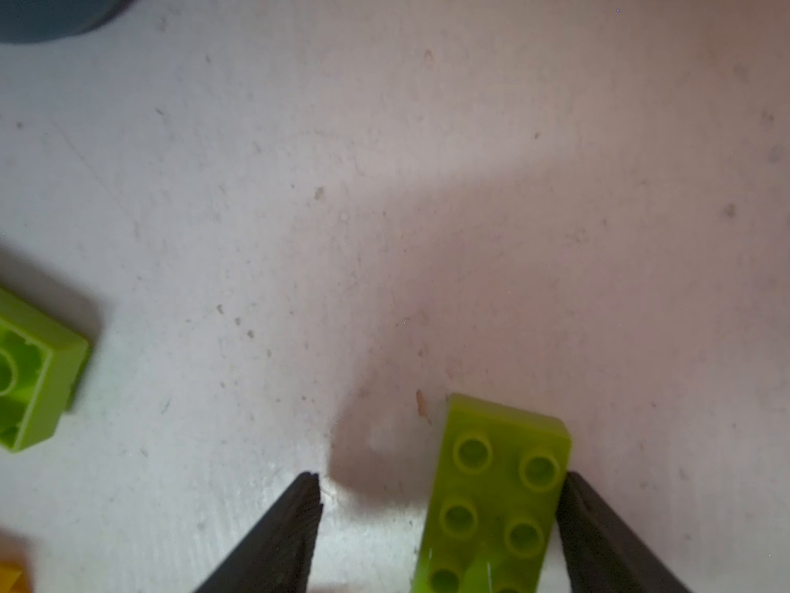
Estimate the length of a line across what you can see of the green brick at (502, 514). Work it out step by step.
True size ≈ 3.0 cm
Endpoints: (430, 500), (552, 525)
Size in the image = √((552 - 430)² + (525 - 500)²) = 125 px
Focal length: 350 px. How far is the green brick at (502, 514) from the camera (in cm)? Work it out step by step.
Distance from the camera = focal length × true size / size in the image = 350 × 3.0 / 125 = 8.4 cm
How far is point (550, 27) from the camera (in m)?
0.089
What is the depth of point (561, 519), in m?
0.093
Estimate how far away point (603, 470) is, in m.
0.096
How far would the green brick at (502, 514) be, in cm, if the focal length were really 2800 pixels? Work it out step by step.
Distance from the camera = focal length × true size / size in the image = 2800 × 3.0 / 125 = 67.2 cm
